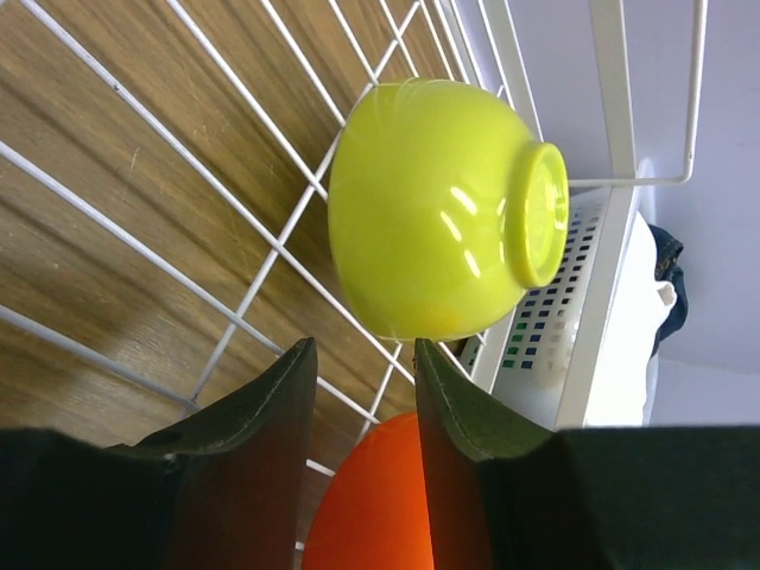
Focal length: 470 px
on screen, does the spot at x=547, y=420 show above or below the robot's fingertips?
Below.

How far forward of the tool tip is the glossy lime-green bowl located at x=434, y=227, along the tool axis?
2.9 centimeters.

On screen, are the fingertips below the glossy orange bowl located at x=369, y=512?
No.

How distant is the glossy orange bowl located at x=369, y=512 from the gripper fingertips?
6.6 centimeters.

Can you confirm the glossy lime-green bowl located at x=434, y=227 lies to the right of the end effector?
Yes.

